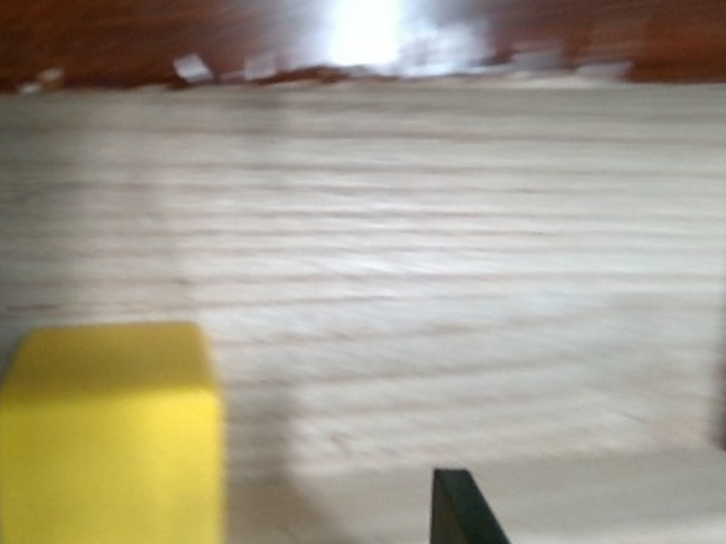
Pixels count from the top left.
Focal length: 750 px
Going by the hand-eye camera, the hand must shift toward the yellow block up.
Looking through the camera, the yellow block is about 15 cm away.
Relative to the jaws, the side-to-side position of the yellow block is 2 cm to the left.
